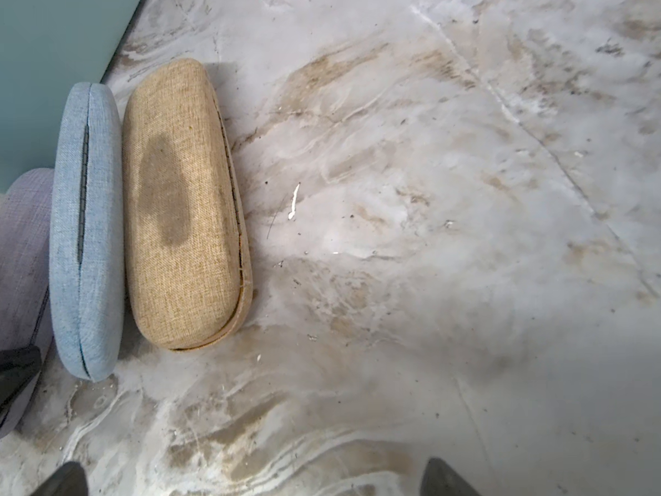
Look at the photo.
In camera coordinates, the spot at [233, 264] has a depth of 16.4 cm.
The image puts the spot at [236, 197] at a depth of 18.4 cm.
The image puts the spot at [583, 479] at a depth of 14.0 cm.
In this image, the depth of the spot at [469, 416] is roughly 15.2 cm.
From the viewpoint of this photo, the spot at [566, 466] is 14.2 cm away.
